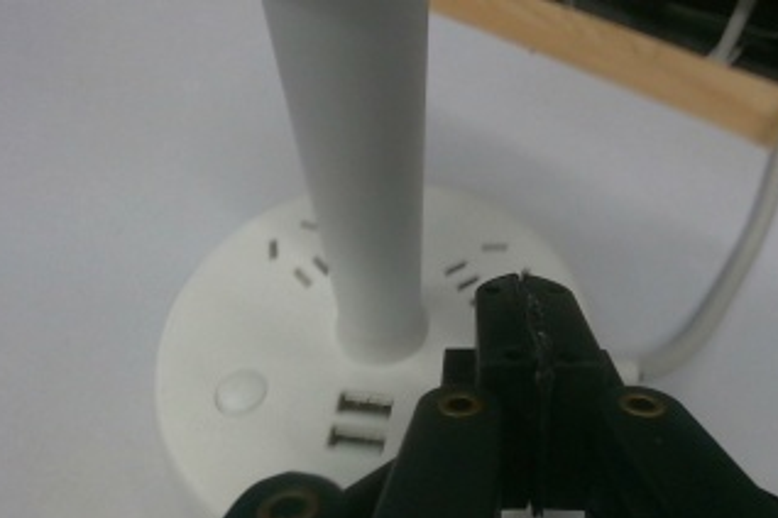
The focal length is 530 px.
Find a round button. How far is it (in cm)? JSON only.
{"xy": [240, 394], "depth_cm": 12.9}
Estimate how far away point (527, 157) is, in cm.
23.3
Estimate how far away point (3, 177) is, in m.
0.204
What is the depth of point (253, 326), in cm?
14.0
